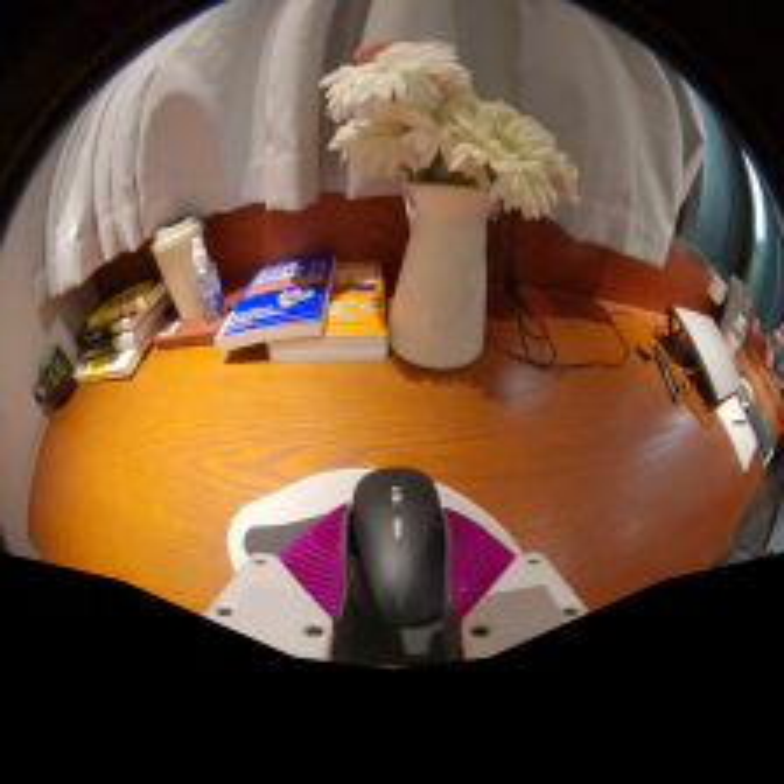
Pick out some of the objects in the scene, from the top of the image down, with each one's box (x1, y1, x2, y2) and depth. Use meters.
white flower: [448, 102, 578, 220], 0.152 m
white flower: [329, 119, 420, 178], 0.194 m
white vase: [388, 182, 494, 371], 0.324 m
beige paper cup: [150, 217, 203, 318], 0.308 m
clear plastic bottle: [192, 234, 224, 322], 0.344 m
blue book: [214, 252, 336, 350], 0.378 m
orange book: [270, 259, 388, 360], 0.390 m

